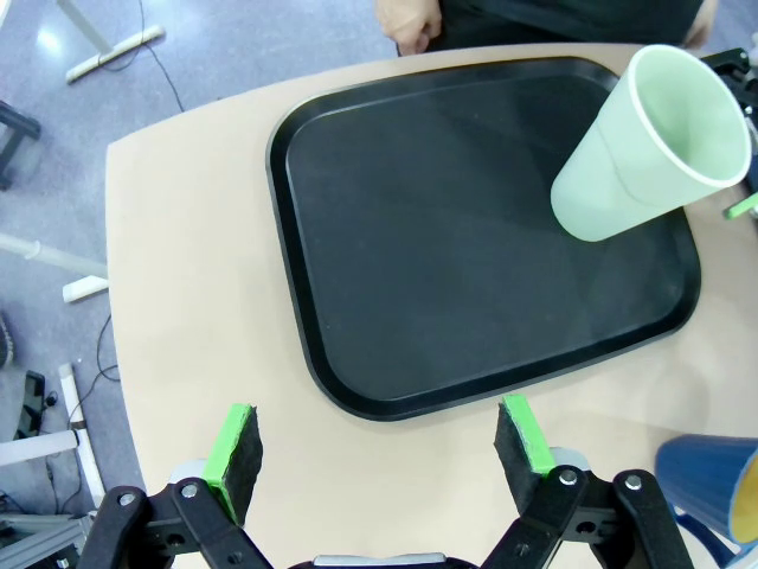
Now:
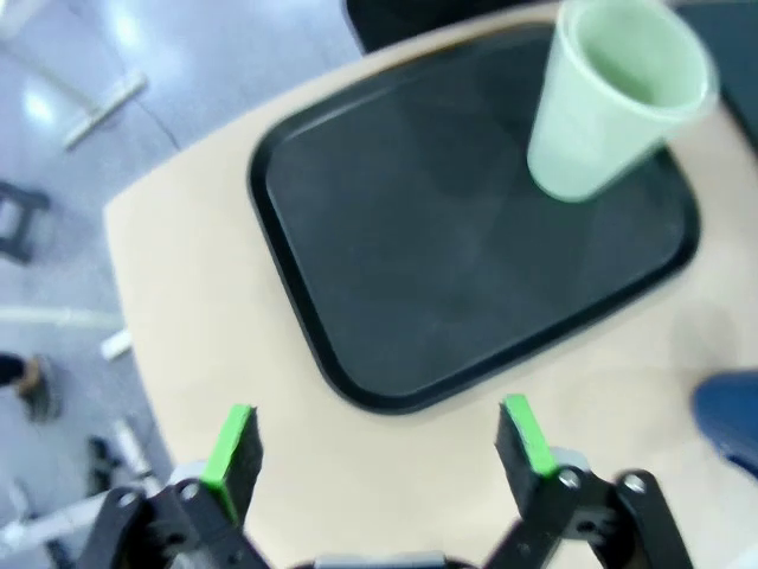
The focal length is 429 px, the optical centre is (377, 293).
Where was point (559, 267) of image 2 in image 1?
[560, 304]
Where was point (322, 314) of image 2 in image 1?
[318, 304]
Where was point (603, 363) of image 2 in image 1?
[583, 405]
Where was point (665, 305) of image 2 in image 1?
[650, 360]
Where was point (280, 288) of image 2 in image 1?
[278, 269]
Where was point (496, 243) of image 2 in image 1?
[505, 269]
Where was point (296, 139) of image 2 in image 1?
[325, 121]
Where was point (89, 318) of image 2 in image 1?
[57, 258]
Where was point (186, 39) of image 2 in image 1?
out of view
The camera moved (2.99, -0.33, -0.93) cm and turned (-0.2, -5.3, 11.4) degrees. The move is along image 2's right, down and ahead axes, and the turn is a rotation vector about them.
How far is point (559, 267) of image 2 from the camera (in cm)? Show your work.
In image 1: (560, 304)
Lens distortion: too large to triangulate
Depth ≈ 31.0 cm
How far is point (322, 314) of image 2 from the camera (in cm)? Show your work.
In image 1: (318, 304)
Lens distortion: small
With the camera's turn undone = (318, 304) rotated by (0.2, 5.3, -11.4) degrees = (361, 310)
Disparity in x = 361 − 322 = 39 px
Pixels from centre = 361 − 377 = -16 px
Depth = (focal length × move right − pixels from centre × move ahead) / disparity = (429 × 2.99 − (-16) × (-0.93)) / 39 = (1282.71 − 14.88) / 39 = 1267.83 / 39 = 32.5 cm
